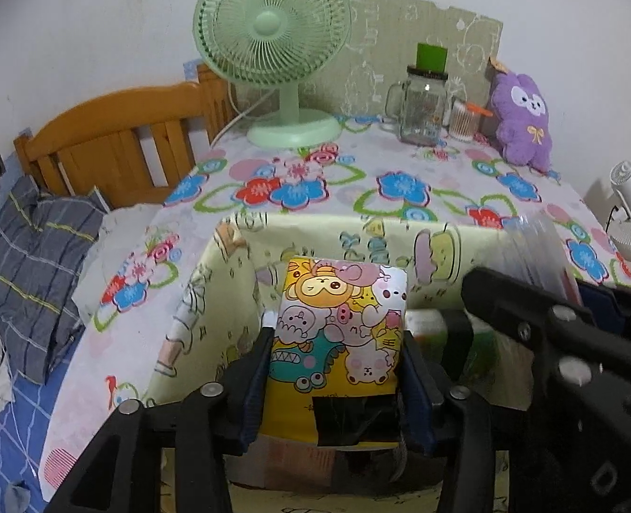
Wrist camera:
- the spot at pixel x=428, y=114-the pale yellow fabric box at x=330, y=237 closer to camera: The pale yellow fabric box at x=330, y=237
